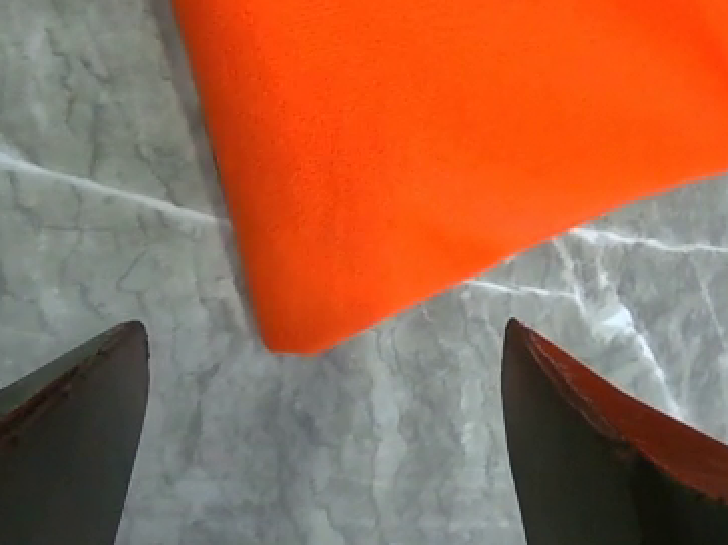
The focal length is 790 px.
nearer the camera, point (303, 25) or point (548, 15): point (303, 25)
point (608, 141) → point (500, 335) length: 64 mm
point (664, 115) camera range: 210 mm
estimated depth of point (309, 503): 220 mm
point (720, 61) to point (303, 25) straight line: 121 mm
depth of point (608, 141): 204 mm
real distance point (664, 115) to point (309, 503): 143 mm
